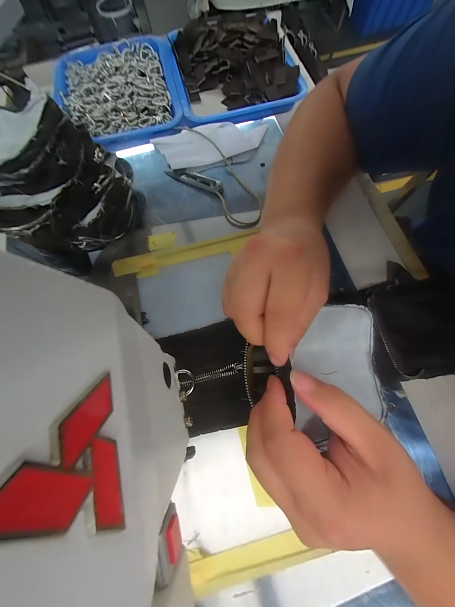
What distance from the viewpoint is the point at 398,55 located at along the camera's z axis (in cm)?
20.0

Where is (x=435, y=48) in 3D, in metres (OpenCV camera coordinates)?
(0.172, -0.211, 0.178)

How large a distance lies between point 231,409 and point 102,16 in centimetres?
259.3

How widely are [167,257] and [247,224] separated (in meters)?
0.122

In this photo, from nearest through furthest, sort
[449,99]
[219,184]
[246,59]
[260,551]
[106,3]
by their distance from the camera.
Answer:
1. [449,99]
2. [260,551]
3. [219,184]
4. [246,59]
5. [106,3]

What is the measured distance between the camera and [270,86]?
1.278 feet

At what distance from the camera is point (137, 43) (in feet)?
1.421

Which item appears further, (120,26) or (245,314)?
(120,26)

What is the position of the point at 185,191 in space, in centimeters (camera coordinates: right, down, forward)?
(-6.6, -17.5, 33.6)

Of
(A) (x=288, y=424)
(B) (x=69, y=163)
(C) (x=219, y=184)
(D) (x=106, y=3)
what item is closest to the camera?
(A) (x=288, y=424)

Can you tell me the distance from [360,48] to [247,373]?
2.576 m

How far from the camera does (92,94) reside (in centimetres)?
39.0

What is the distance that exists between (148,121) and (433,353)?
0.560 metres

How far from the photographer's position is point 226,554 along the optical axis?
0.670 feet

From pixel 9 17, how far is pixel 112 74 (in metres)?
0.144

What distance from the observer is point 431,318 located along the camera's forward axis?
0.250 meters

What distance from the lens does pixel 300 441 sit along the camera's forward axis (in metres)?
0.128

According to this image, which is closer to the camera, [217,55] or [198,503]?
[198,503]

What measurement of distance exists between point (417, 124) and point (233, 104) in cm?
34.2

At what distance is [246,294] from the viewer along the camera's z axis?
14.7cm

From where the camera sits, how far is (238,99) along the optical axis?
40.7 cm

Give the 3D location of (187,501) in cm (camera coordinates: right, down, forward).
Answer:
(-4.0, 19.8, 21.5)

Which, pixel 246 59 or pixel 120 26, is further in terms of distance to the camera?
pixel 120 26
